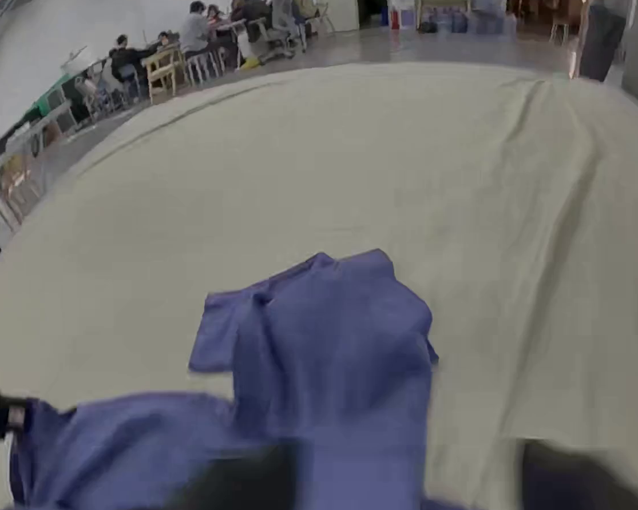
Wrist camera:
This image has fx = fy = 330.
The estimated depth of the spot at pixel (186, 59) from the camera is 4.018 m.
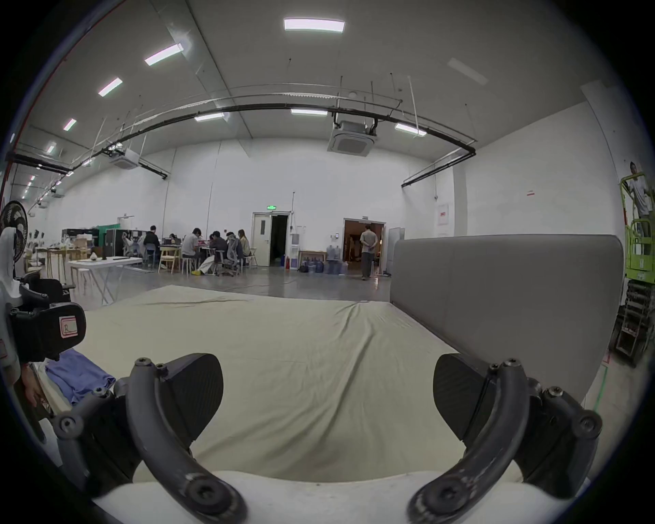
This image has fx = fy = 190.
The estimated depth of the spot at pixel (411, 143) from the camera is 6.226 m.
